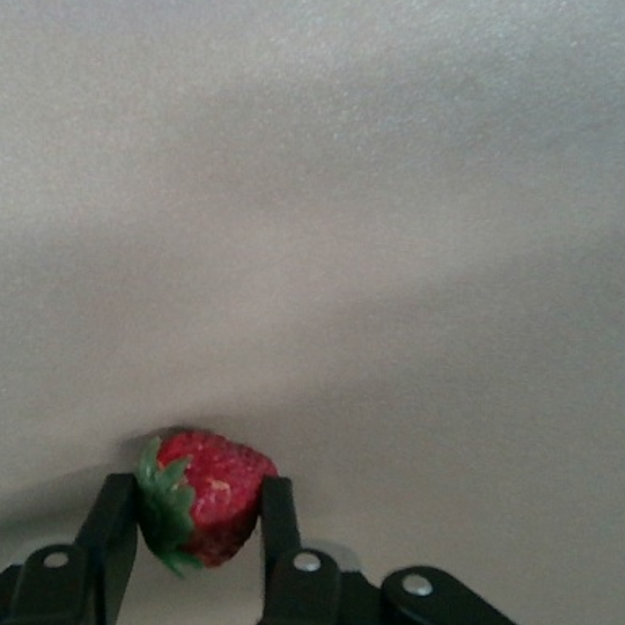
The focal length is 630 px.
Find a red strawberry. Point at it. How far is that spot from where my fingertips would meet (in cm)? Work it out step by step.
Where the fingertips would meet: at (196, 536), depth ≈ 16.4 cm
Red strawberry: at (201, 479), depth ≈ 14.0 cm
Forward = object depth - fingertip depth = 14.0 - 16.4 = -2.4 cm
Right of the fingertips ≈ 0.2 cm
Down from the fingertips ≈ -2.2 cm
Total distance = √(forward² + right² + down²) = √((-2.4)² + 0.2² + (-2.2)²) = 3.3 cm
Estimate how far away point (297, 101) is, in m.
0.14
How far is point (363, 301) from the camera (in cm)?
15.5
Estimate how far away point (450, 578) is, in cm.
11.1
